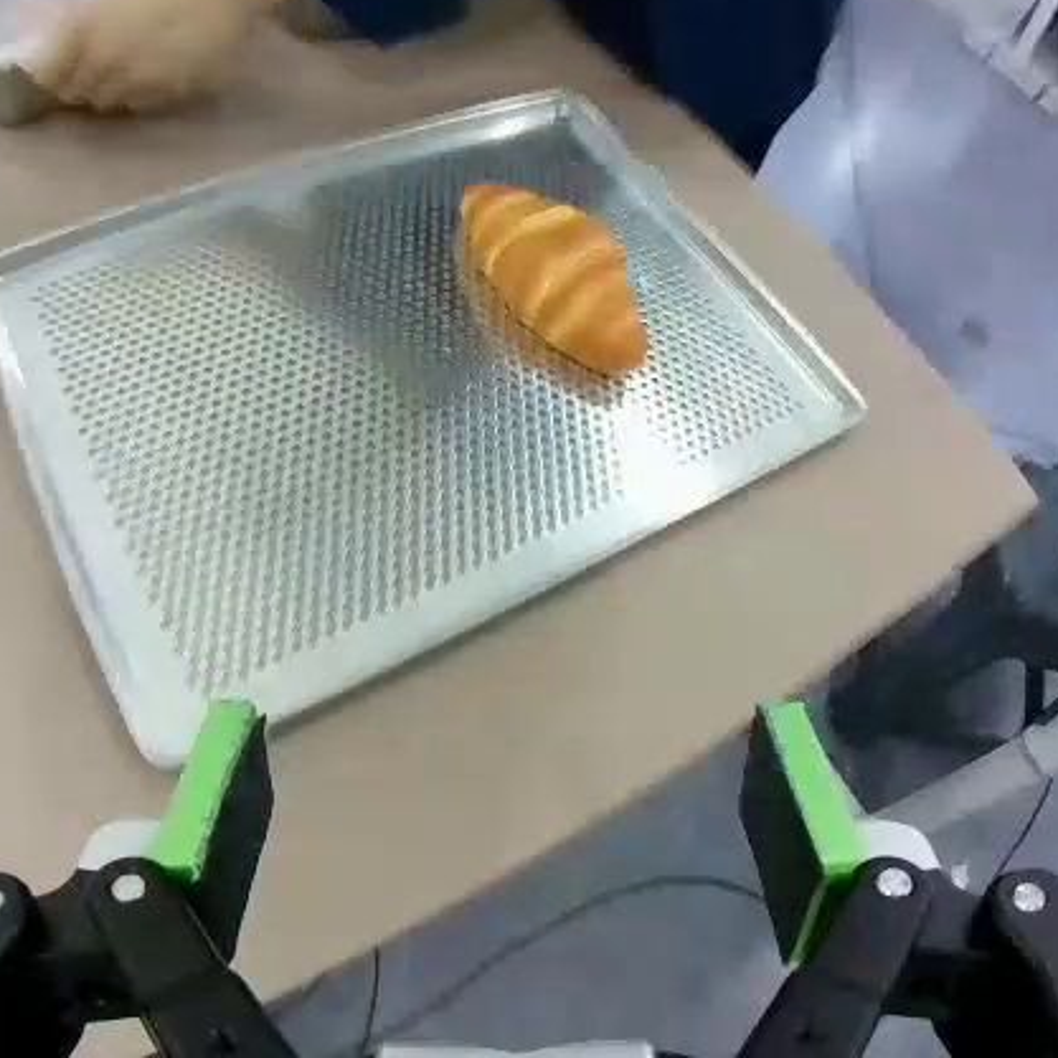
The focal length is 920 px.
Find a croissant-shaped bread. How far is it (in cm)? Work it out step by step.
Position in the image: (546, 257)
Endpoints: (515, 314), (602, 226)
Size in the image = √((602 - 515)² + (314 - 226)²) = 124 px
True size ≈ 6.7 cm
Depth = focal length · true size / size in the image = 920 · 6.7 / 124 = 49.7 cm
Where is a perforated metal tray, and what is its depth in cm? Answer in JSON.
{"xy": [310, 460], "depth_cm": 42.3}
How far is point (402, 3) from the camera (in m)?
0.459
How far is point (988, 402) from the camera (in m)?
1.809
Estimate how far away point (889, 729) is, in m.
1.304
